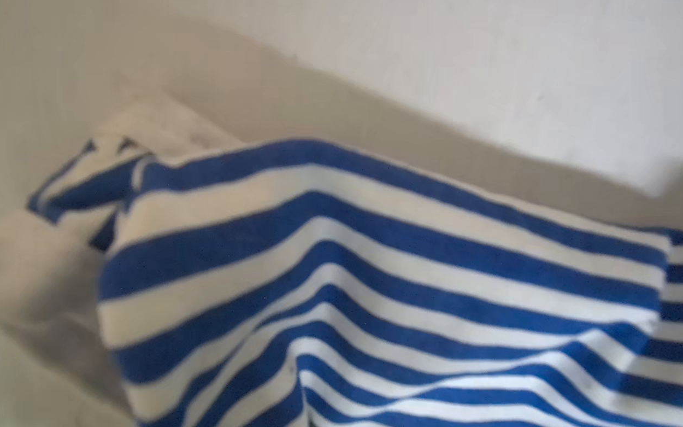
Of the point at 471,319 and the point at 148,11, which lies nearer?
the point at 148,11

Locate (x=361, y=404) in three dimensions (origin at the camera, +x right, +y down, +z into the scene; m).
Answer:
(0.004, 0.045, 0.092)

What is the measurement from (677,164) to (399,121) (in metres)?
0.076

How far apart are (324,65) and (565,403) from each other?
0.103 metres

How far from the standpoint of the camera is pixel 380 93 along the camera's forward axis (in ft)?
0.253

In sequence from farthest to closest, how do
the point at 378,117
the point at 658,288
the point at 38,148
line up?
the point at 658,288 > the point at 378,117 > the point at 38,148

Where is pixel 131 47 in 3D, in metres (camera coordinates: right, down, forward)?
(-0.036, -0.027, 0.059)

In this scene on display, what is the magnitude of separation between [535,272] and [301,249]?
0.178 ft

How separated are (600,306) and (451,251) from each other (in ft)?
0.125

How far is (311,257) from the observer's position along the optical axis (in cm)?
7.2

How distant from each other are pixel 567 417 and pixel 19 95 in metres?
0.145

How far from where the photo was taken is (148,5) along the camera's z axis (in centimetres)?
5.9

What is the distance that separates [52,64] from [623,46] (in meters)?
0.115

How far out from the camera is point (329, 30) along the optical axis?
2.77 inches

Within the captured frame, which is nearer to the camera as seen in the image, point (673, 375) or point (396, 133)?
point (396, 133)

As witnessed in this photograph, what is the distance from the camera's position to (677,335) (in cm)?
10.3

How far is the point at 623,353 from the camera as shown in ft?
0.334

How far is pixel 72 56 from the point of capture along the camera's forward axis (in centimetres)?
5.6

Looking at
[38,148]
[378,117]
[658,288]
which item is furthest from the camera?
[658,288]

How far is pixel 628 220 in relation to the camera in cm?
10.6

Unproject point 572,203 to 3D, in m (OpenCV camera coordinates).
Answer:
(0.054, -0.002, 0.100)

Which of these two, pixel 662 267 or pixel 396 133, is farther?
pixel 662 267

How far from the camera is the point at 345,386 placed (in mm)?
89
